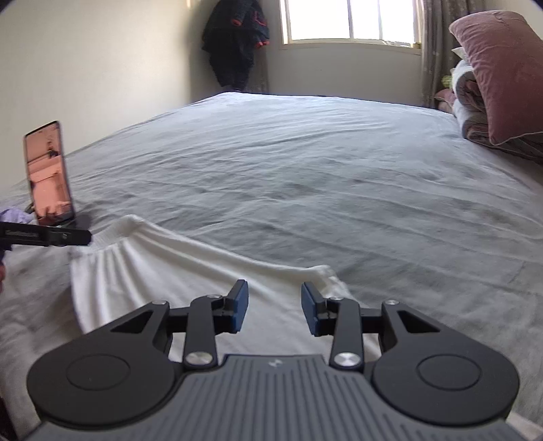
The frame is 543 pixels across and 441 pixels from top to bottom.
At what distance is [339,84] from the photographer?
6.750ft

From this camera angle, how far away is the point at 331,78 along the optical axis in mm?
2060

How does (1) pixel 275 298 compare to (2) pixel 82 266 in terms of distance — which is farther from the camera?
(2) pixel 82 266

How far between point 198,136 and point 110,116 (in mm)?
1298

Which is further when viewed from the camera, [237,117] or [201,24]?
[201,24]

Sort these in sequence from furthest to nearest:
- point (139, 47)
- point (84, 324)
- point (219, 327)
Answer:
point (139, 47), point (84, 324), point (219, 327)

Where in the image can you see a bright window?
(349, 20)

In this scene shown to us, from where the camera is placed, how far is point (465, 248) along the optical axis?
235 millimetres

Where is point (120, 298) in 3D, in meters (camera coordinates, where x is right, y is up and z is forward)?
(-0.146, -0.068, 0.201)

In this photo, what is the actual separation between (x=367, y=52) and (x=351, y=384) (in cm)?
250.7

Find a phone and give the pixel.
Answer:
[49,173]

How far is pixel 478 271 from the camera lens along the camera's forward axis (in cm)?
20.3

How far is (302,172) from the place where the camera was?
421 millimetres

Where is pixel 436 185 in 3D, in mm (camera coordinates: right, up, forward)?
(276, 69, 363)

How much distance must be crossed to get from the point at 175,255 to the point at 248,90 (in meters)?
2.474

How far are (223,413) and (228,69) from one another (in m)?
2.469

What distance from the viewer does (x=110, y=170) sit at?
0.539 m

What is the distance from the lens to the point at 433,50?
4.575 ft

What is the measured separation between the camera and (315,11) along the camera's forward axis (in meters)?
1.798
